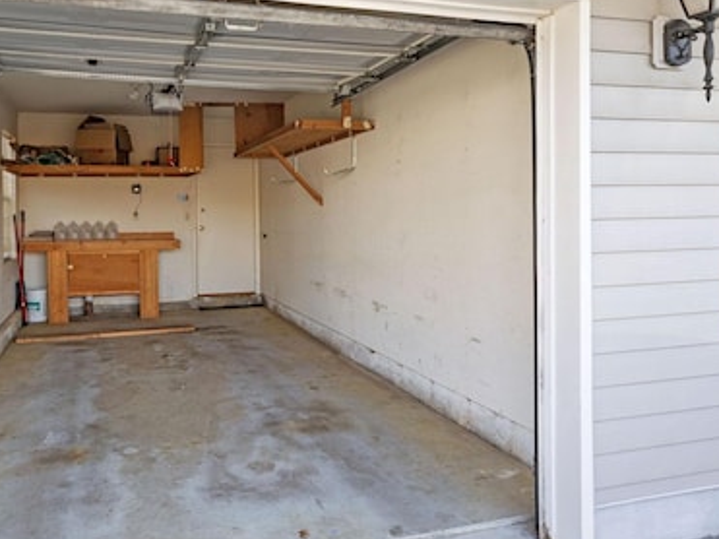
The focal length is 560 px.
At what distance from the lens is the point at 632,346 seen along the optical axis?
243 cm

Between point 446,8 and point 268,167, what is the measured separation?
233 inches

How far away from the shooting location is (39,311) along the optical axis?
6658 millimetres

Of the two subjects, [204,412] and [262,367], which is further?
[262,367]

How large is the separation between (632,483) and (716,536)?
0.51m

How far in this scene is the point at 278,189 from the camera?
7.42 meters

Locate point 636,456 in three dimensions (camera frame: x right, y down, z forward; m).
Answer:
(1.07, 0.73, 2.47)

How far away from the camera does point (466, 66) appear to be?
353 centimetres

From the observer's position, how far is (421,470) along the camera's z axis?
124 inches

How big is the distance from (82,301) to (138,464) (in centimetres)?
500

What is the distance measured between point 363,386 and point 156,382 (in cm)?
170

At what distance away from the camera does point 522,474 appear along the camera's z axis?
10.3ft

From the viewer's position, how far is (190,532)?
7.85 ft

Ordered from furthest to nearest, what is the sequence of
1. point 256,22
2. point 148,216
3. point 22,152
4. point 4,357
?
point 148,216, point 22,152, point 4,357, point 256,22

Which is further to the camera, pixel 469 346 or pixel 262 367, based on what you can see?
pixel 262 367

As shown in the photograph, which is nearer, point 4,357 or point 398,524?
point 398,524

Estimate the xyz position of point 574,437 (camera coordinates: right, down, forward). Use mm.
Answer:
(805, 637, 2362)

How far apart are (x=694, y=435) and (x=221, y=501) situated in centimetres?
206

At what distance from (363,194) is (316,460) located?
2.49 m

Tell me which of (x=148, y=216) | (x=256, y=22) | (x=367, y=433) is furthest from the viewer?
(x=148, y=216)

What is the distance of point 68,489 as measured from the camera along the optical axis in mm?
2693

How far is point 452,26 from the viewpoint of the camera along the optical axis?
2.35 m

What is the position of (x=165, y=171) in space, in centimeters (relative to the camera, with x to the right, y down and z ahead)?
(-262, -132, 715)
